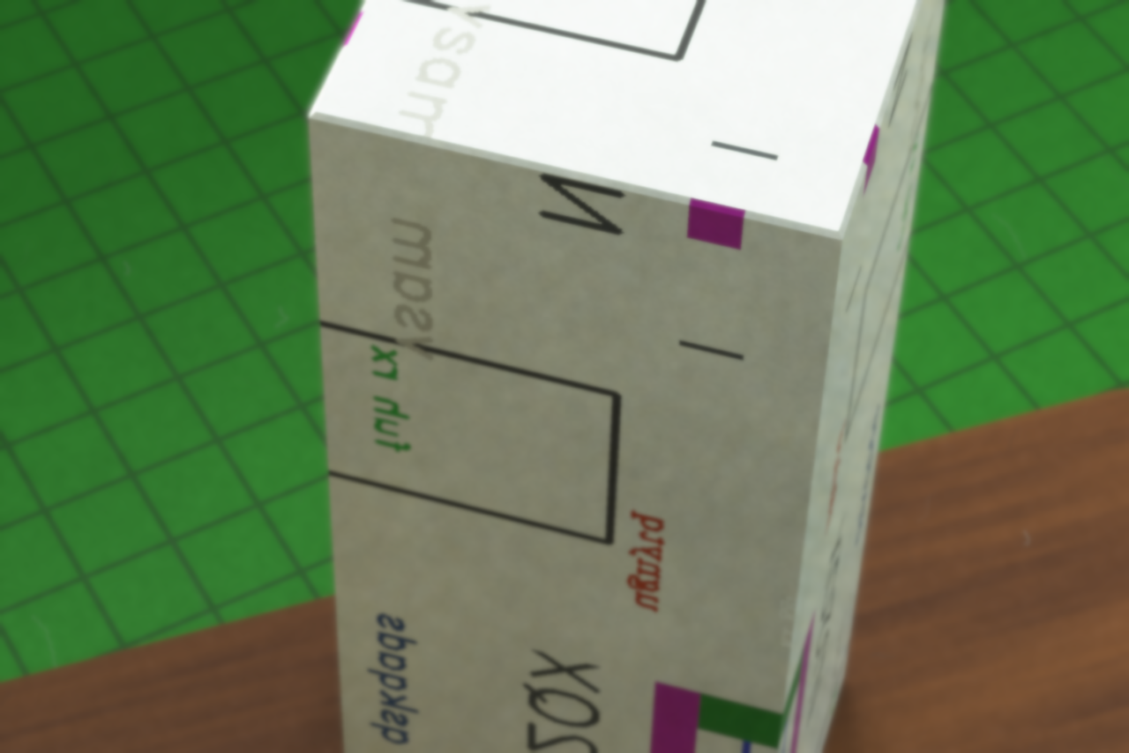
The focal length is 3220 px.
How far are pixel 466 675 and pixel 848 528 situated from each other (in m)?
0.074

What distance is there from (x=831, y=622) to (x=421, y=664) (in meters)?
0.079

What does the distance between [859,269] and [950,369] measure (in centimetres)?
22.9

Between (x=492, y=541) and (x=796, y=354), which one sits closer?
(x=796, y=354)

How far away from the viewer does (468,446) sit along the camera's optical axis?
0.485 metres

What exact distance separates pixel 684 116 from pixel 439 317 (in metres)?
0.049

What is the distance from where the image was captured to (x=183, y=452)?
66.8cm

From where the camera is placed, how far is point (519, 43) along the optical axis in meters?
0.450

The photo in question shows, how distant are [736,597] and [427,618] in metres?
0.056

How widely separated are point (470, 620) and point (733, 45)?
11.6cm

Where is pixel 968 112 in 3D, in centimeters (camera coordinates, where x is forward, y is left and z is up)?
(73.7, -9.3, 6.1)

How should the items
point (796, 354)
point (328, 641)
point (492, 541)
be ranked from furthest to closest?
point (328, 641)
point (492, 541)
point (796, 354)

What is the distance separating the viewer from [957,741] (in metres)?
0.623

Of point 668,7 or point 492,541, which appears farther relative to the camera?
point 492,541

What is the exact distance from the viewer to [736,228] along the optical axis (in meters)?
0.432

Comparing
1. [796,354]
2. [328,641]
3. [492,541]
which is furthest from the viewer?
[328,641]

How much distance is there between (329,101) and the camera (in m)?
0.442

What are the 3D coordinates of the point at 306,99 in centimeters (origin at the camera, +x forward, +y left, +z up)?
(73.6, 5.9, 6.3)

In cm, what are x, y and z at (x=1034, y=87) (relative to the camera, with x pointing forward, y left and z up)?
(74.3, -10.8, 6.7)

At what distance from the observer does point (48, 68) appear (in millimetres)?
741

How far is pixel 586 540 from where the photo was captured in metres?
0.493

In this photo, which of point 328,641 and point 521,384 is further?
point 328,641

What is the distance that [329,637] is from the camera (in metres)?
0.636
